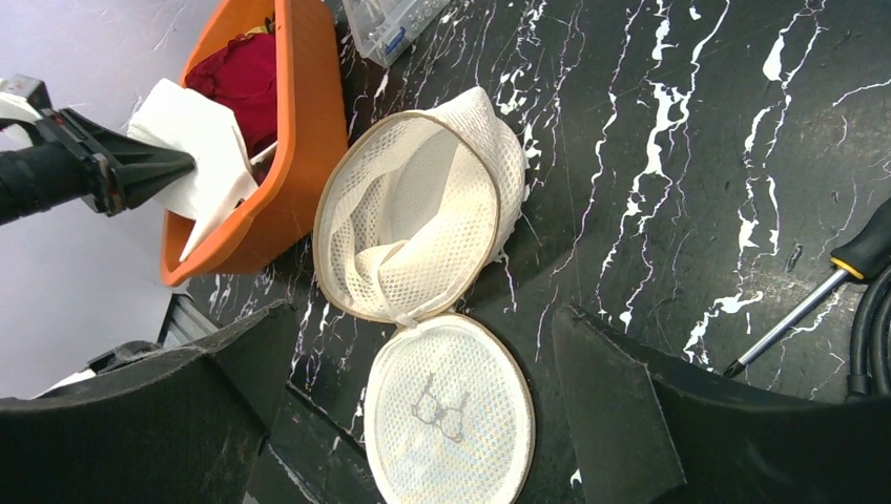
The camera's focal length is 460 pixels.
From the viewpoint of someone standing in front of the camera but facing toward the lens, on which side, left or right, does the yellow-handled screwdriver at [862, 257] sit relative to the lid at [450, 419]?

left

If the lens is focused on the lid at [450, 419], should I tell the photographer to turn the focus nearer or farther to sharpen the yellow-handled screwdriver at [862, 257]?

nearer

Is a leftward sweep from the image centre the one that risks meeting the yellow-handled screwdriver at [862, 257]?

no

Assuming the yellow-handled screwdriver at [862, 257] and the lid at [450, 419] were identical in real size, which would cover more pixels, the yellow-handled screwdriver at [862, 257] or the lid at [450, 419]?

the yellow-handled screwdriver

